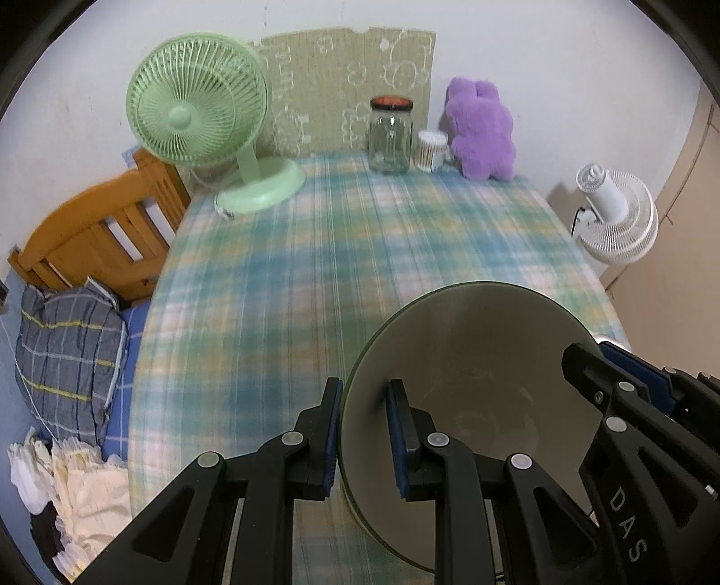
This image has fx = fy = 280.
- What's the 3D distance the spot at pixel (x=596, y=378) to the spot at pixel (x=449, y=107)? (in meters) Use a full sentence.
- Measured point to point, the spot at pixel (x=596, y=378) and the spot at pixel (x=449, y=107) are 0.53 m apart.
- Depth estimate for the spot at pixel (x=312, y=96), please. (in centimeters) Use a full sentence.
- Seen from the camera, the spot at pixel (x=312, y=96) lies at a depth of 40 cm.
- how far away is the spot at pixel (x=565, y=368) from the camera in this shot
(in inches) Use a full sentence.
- Looking through the camera, the spot at pixel (x=565, y=368) is about 4 in away.
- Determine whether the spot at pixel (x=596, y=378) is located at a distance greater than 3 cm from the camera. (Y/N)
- Y
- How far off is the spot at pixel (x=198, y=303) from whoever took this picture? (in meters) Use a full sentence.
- The distance between the lens and the spot at pixel (x=198, y=303) is 0.32 m.
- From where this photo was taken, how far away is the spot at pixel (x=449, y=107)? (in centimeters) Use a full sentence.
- The estimated depth of the spot at pixel (x=449, y=107) from the camera is 40 cm.
